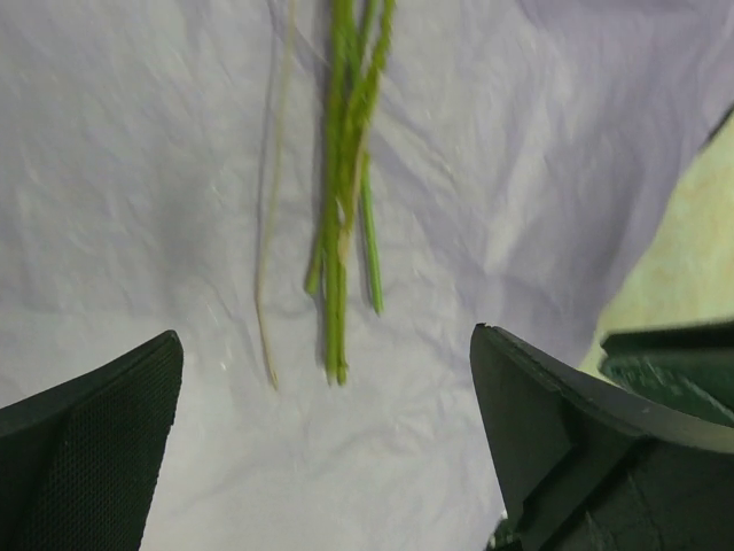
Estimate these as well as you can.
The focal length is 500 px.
Prompt: Given the point at [343, 31] and the point at [645, 419], return the one closer to the camera.
Response: Going with the point at [645, 419].

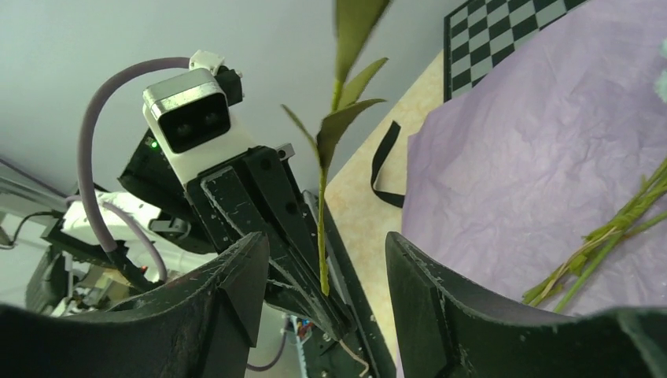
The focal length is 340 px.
Prompt: Given the point at [443, 327] and the point at [609, 160], return the one closer to the camera.
Response: Going with the point at [443, 327].

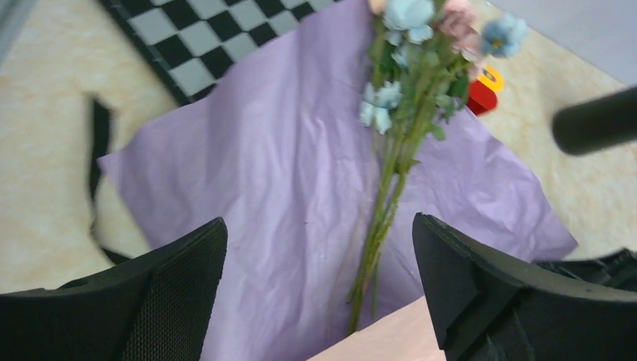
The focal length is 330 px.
Prompt: Given the point at [547, 275] and the point at [37, 65], return the one closer to the camera.
Response: Going with the point at [547, 275].

